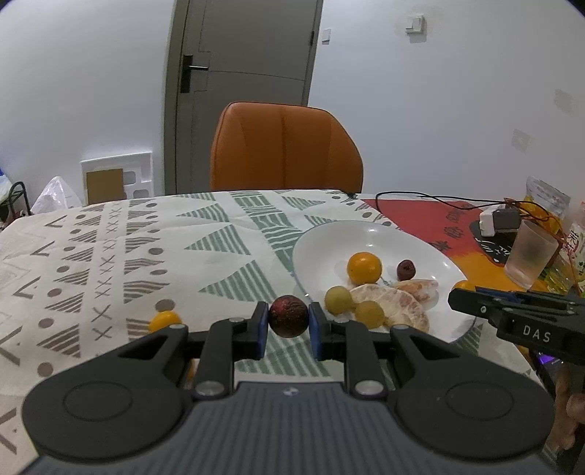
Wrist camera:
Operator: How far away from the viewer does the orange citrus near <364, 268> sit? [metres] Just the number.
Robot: 0.277
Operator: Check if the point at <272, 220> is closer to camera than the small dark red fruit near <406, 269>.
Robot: no
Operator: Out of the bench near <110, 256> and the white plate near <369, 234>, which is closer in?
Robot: bench
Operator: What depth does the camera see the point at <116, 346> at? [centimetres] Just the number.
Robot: 18.3
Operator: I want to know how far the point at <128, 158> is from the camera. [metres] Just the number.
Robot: 1.321
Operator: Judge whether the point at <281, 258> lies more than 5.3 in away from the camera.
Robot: yes
